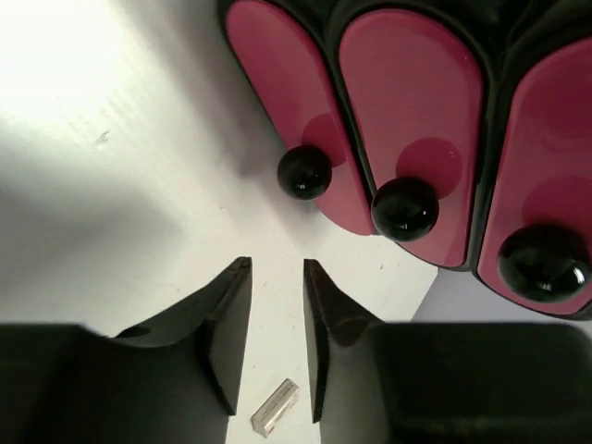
Is the distance from the camera to the small white block near (x=275, y=407) greater than the distance to the spot at (x=18, y=255)? Return a boolean.
True

Tell me the distance from the viewpoint to the spot at (x=368, y=286). Use millimeters.
482 millimeters

What distance separates the spot at (x=304, y=52) from the camera (millimeters)?
134 millimeters

Which has the larger depth value, the spot at (x=431, y=100) or the spot at (x=325, y=226)?
The spot at (x=325, y=226)

Guess how far the spot at (x=179, y=31) is from the lens. Use millimeters.
152 millimeters

Could you estimate how far the spot at (x=167, y=170) is from the camera (millimeters)?
174 millimeters

Could you work out the distance between the small white block near (x=275, y=407) and the spot at (x=179, y=31) (millimeters)?
346 millimeters

